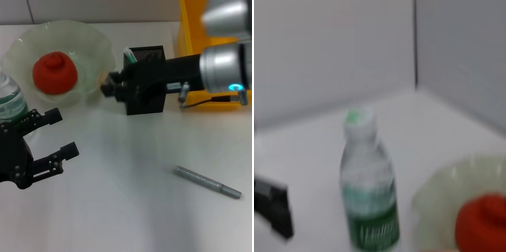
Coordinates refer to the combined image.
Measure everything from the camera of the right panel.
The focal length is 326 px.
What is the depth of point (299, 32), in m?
0.700
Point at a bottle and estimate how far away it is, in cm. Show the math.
Pixel: (368, 200)
Edges: (340, 182), (395, 178)
Apparent size = √((395 − 340)² + (182 − 178)²) = 55 px
Real size ≈ 6.0 cm
Depth = focal length × real size ÷ apparent size = 326 × 6.0 ÷ 55 = 35.6 cm
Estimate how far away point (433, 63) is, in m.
0.744
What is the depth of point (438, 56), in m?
0.720
